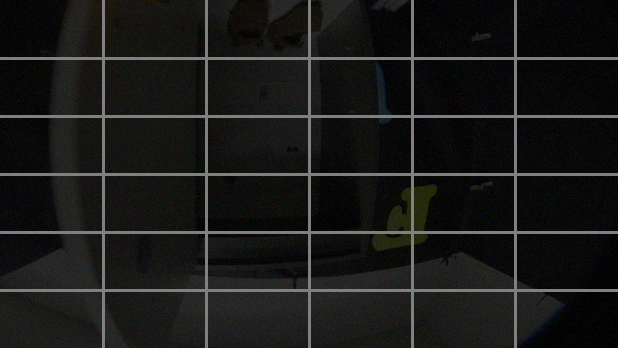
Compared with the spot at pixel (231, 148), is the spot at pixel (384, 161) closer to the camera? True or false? false
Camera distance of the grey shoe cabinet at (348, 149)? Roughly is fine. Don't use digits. six hundred fifty-four millimetres
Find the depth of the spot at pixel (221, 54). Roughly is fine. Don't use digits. six hundred fifty-four millimetres
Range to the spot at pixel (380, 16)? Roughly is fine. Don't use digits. eight hundred thirty-eight millimetres
